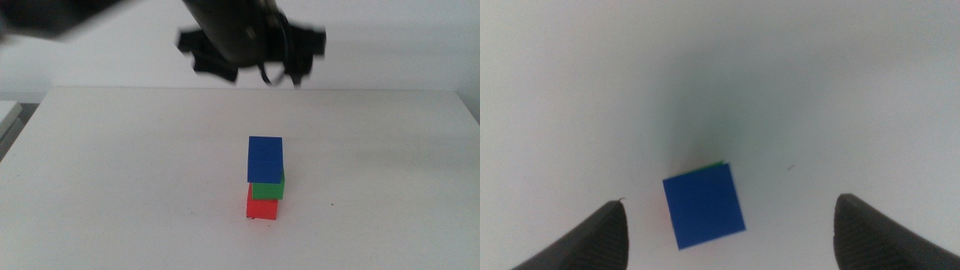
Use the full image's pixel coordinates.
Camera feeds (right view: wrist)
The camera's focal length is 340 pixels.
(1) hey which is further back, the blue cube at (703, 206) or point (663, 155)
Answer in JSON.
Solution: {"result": "point (663, 155)"}
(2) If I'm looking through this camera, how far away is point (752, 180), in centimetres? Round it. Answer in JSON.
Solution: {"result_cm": 40}
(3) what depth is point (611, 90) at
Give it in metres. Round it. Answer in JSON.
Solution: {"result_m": 0.40}
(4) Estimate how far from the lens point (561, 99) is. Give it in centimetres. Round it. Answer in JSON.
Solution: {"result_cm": 40}
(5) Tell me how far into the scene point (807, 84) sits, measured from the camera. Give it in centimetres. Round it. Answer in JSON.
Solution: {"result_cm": 43}
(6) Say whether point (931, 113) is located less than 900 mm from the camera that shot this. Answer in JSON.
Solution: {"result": true}
